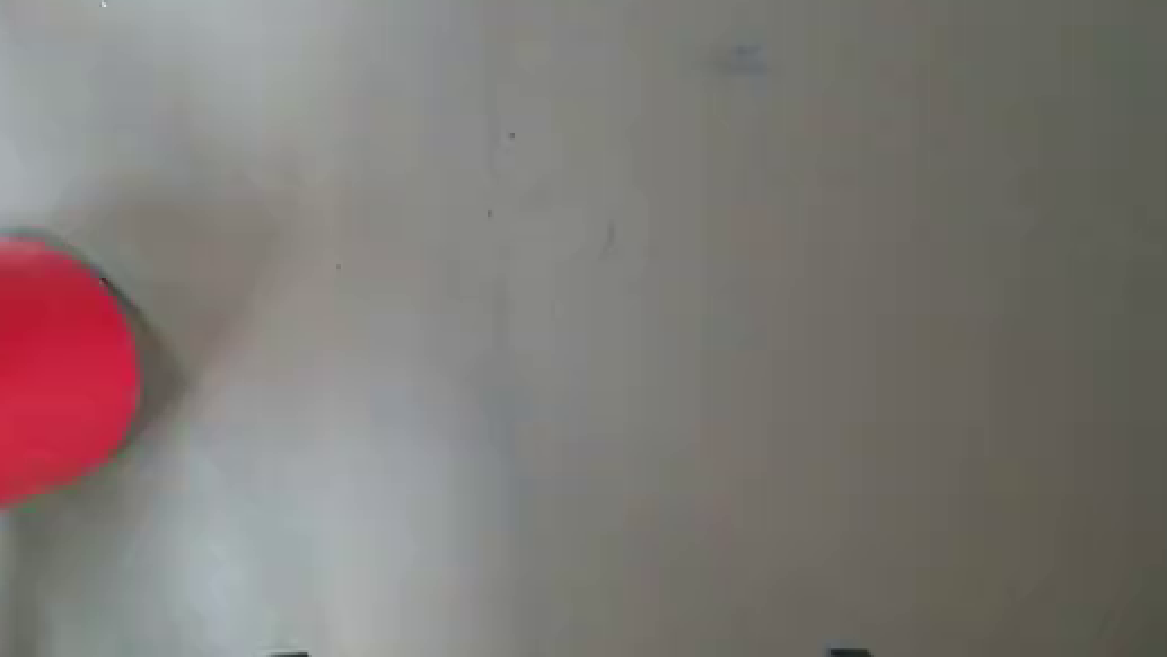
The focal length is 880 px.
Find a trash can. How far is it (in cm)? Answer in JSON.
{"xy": [3, 387], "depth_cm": 50.0}
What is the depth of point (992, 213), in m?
0.596
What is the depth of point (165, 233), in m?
0.625
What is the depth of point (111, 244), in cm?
62.8
